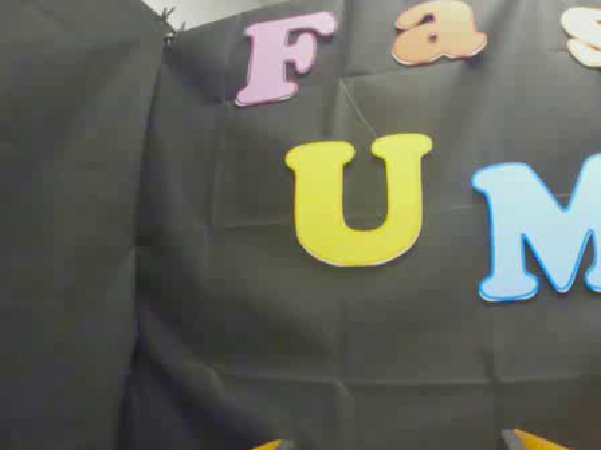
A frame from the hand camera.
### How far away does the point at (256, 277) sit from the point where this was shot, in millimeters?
~1059 millimeters

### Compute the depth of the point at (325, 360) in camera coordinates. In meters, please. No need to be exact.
~0.96 meters

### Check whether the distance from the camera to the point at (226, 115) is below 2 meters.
Yes

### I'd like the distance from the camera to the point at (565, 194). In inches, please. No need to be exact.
~33 inches

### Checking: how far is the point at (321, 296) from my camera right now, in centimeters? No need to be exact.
~100 centimeters

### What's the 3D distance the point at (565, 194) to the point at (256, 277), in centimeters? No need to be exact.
~77 centimeters

